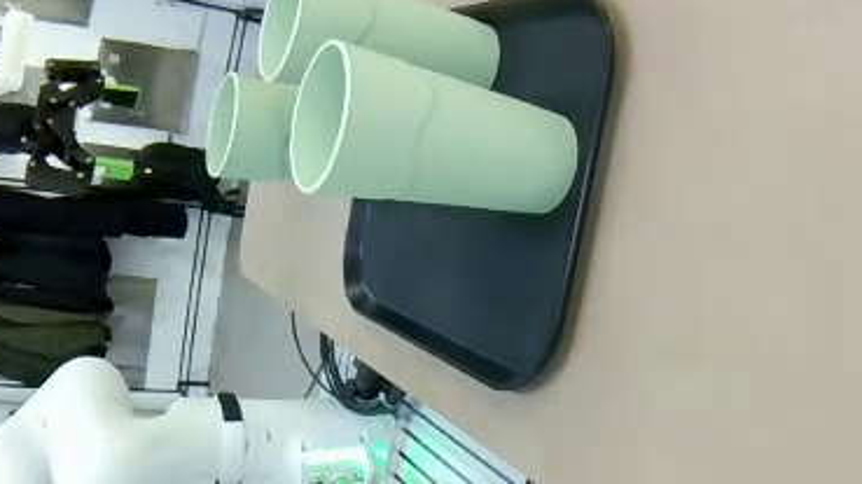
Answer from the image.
the cup at [391, 129] real width: 72 millimeters
further back: the cup at [391, 129] or the black tray at [475, 286]: The black tray
the cup at [391, 129] estimated length: 172 millimeters
